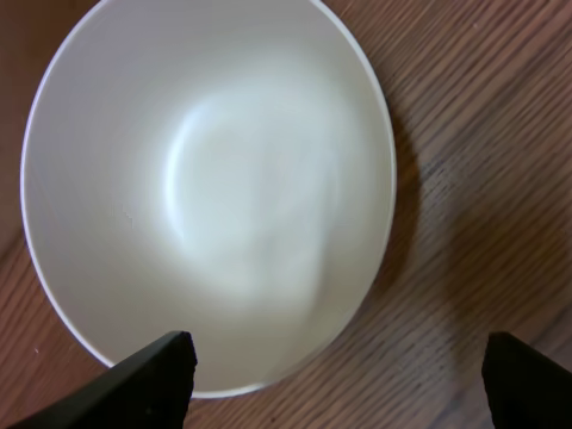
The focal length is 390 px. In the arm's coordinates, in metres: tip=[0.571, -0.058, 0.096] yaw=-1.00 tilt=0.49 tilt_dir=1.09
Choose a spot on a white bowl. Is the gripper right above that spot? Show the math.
White bowl: pixel (207, 165)
Going straight down, the gripper lands at: (386, 282)
Gap right in the image ≈ -0.101 m
Gap up in the image ≈ 0.061 m
Image right, in the arm's axes = (cos(yaw), sin(yaw)) = (cos(-1.00), sin(-1.00)) = (0.540, -0.841)
Image up, in the arm's axes = (-sin(yaw), cos(yaw)) = (0.841, 0.540)
Move = gap right · image right + gap up · image up = -0.101 · (0.540, -0.841) + 0.061 · (0.841, 0.540) = (-0.003, 0.118) m
New position = tip + move = (0.571, -0.058) + (-0.003, 0.118) = (0.568, 0.060) m
Length of the move = √((-0.003)² + 0.118²) = 0.118 m
Lined up (within 0.02 m)? 0.118 ≥ 0.02, so no
